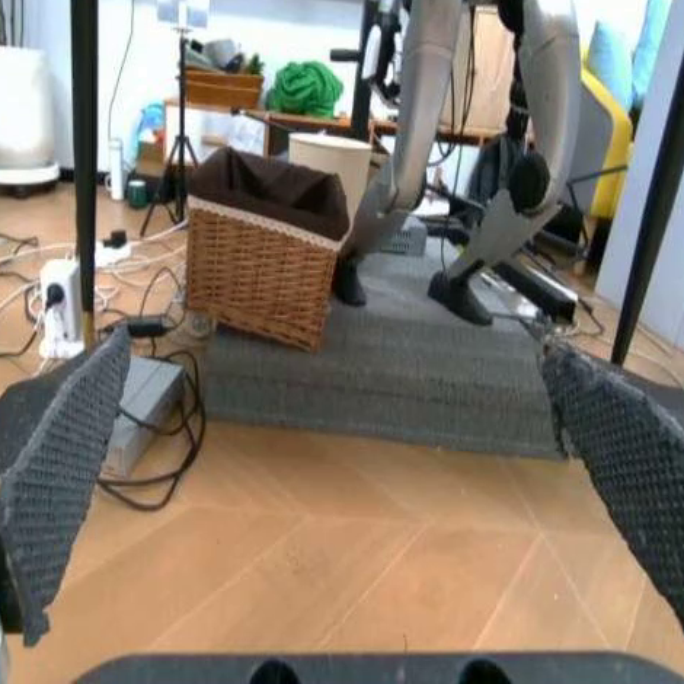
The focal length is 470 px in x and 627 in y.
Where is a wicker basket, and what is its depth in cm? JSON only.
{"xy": [265, 248], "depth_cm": 90.3}
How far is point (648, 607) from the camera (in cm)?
68.9
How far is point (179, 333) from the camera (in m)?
1.24
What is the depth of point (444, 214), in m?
2.19
